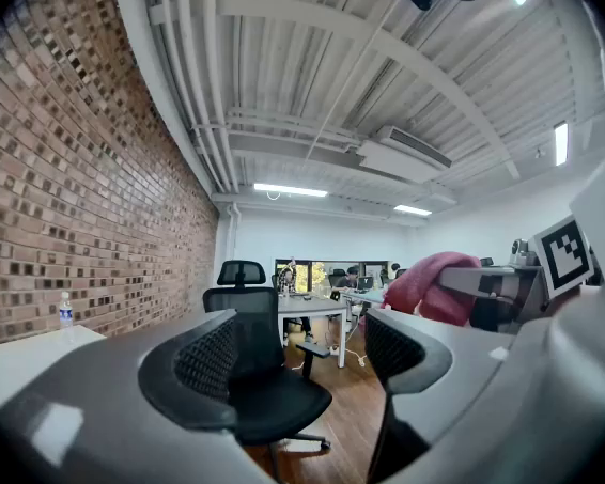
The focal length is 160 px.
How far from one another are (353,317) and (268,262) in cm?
209.2

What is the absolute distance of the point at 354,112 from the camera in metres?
1.54

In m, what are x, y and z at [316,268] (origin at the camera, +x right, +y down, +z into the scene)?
(0.360, 0.669, 3.990)

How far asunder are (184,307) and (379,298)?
8.665 ft

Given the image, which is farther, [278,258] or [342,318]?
[278,258]

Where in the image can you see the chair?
(267, 392)

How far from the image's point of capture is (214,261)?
3209mm

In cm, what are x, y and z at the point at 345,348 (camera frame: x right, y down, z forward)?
(59.9, 149.2, 199.0)

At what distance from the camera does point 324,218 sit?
12.962 ft

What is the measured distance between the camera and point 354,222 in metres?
4.18

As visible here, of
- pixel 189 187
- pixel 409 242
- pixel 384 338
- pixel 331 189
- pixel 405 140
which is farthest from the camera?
pixel 409 242

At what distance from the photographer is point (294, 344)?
7.218 feet

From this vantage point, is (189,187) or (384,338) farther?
(189,187)

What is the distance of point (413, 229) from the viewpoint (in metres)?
4.81

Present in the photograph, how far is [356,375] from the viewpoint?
138.3cm

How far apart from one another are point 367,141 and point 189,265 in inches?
111.99

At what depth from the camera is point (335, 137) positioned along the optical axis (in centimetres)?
162.9

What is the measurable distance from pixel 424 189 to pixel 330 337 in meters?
3.29
